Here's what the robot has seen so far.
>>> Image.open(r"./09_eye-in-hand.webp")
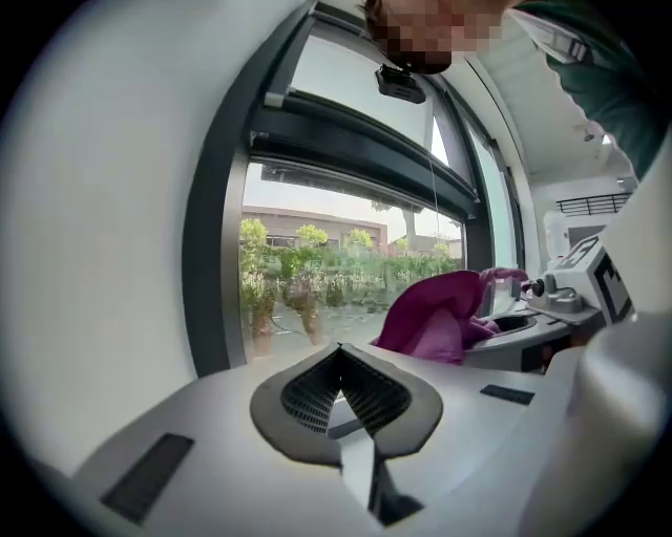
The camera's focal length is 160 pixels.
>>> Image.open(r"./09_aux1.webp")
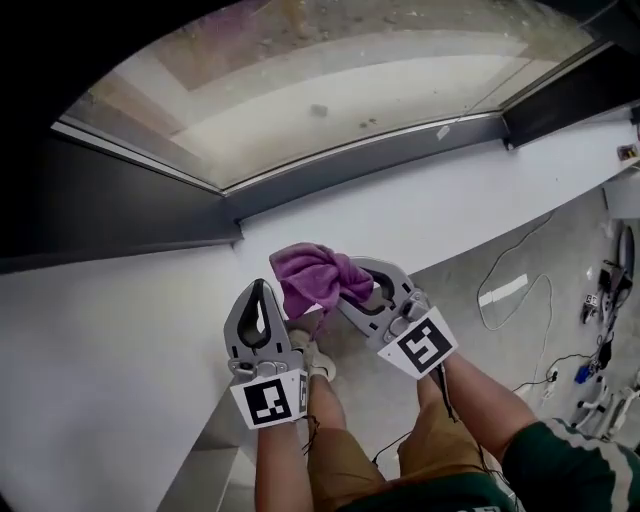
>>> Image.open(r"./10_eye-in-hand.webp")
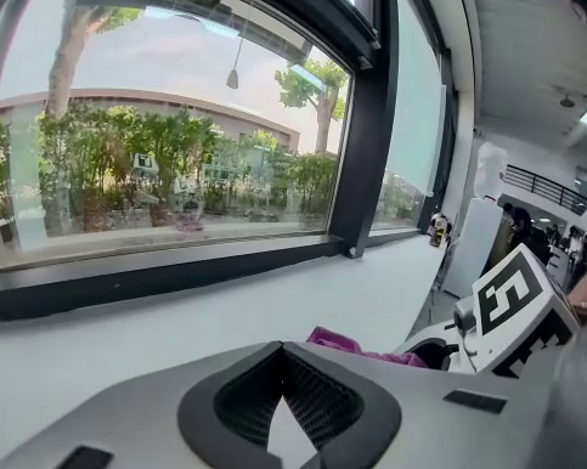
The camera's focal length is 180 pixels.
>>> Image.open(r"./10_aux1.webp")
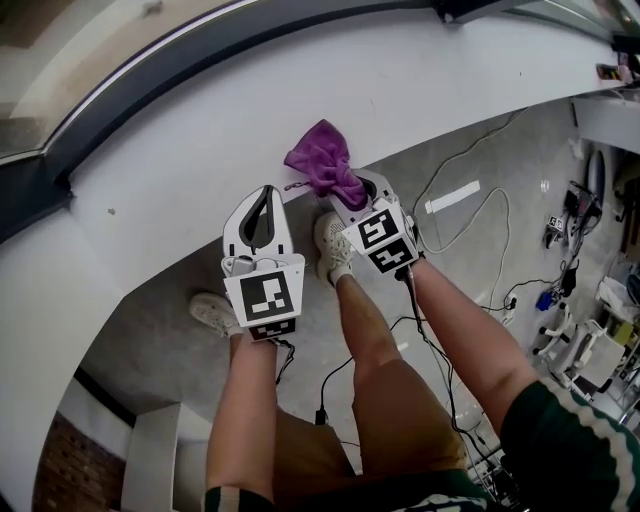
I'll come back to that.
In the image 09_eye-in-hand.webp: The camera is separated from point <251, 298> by two hundred seventy-two millimetres.
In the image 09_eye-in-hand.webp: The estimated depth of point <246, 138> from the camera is one hundred eighty-seven millimetres.
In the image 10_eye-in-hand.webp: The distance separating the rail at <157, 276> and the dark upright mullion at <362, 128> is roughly six hundred forty-five millimetres.
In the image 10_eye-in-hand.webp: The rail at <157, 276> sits two hundred thirty-six millimetres from the camera.
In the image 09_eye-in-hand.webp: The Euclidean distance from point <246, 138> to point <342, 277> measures three hundred twenty-one millimetres.
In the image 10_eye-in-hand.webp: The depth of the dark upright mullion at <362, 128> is five hundred twenty-two millimetres.
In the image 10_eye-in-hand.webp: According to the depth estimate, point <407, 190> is one thousand two hundred millimetres from the camera.
